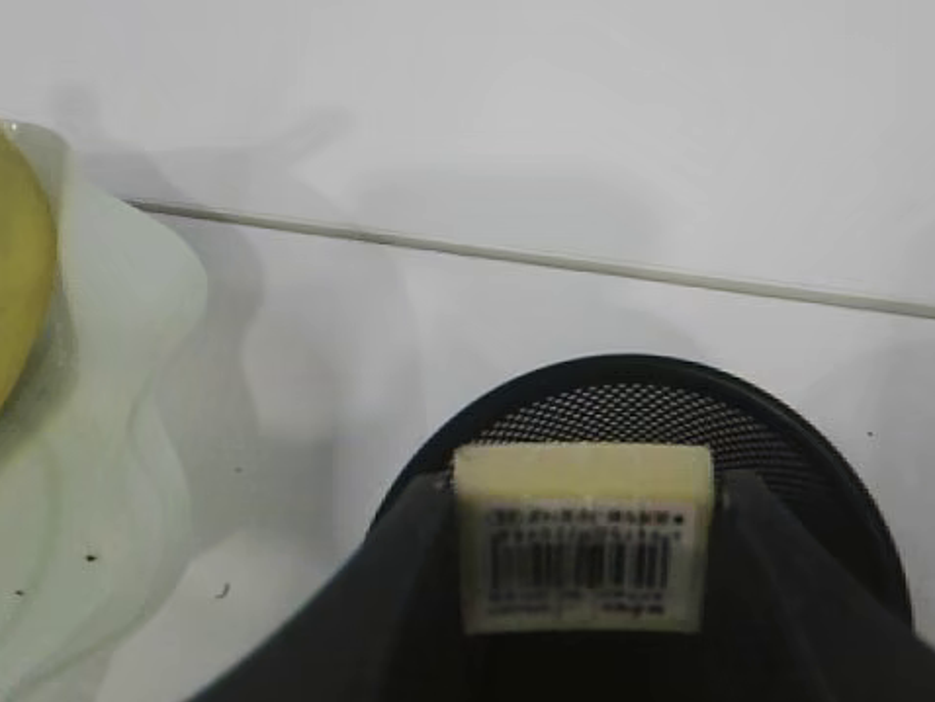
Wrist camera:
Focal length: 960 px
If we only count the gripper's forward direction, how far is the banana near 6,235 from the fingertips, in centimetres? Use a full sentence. The approach-axis offset between the TCP and the banana near 6,235 is 14.4 centimetres.
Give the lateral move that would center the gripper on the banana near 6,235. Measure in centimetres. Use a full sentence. Centering the tool tip on the banana near 6,235 calls for a sideways translation of 14.8 centimetres left.
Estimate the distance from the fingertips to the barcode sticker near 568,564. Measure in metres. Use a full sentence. The distance separating the barcode sticker near 568,564 from the fingertips is 0.009 metres.
